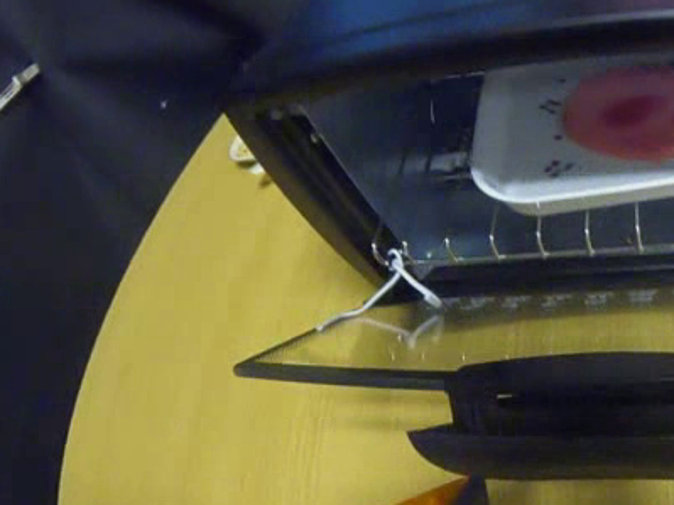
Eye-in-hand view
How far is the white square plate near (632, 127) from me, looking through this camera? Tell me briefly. The range from the camera to the white square plate near (632, 127) is 23.4 cm.
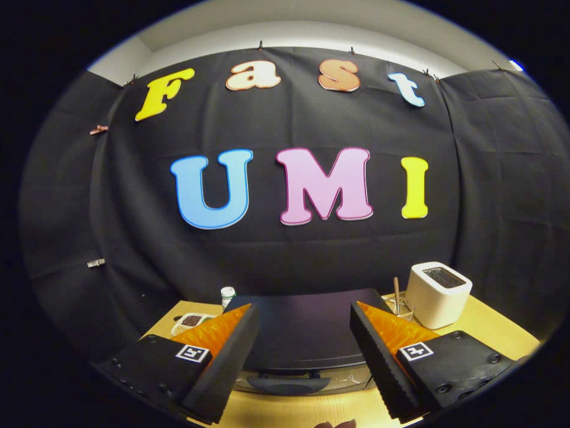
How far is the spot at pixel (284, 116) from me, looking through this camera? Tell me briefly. The range from the camera to the spot at pixel (284, 116) is 69.8 cm.
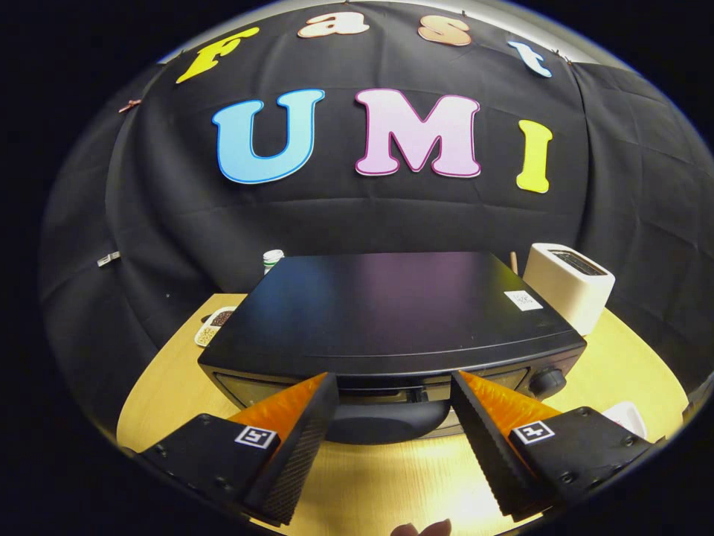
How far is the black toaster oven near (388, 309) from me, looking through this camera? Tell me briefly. The range from the camera to the black toaster oven near (388, 309) is 20.8 cm.
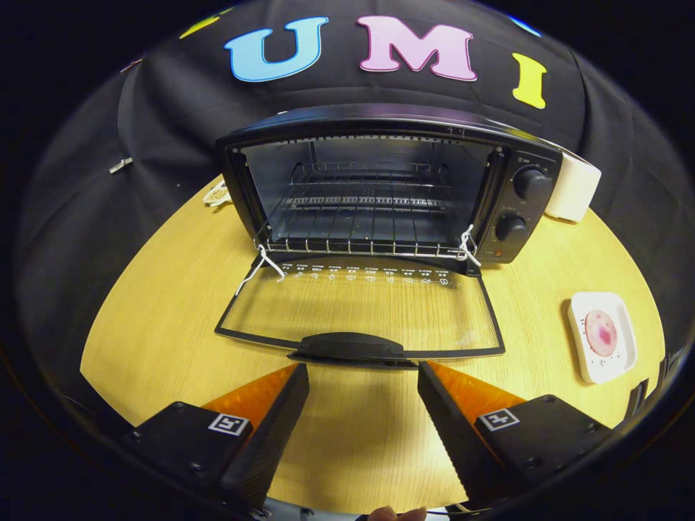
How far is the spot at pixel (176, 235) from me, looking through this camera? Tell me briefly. The range from the camera to the spot at pixel (176, 235) is 39.1 cm.
